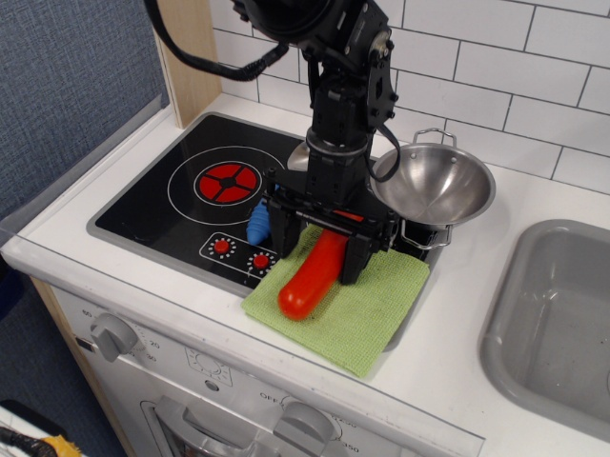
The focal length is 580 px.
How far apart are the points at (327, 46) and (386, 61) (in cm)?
5.6
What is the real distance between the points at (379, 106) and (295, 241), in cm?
14.2
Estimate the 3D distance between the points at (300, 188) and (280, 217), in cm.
2.8
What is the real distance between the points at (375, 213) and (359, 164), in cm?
3.5
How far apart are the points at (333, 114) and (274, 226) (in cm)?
10.5
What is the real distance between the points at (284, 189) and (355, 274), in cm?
7.9
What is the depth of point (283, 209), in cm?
40.9
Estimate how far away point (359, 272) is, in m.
0.410
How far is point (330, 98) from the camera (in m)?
0.344
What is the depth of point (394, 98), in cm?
36.4
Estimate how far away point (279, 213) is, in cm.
41.1
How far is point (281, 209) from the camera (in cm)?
40.8
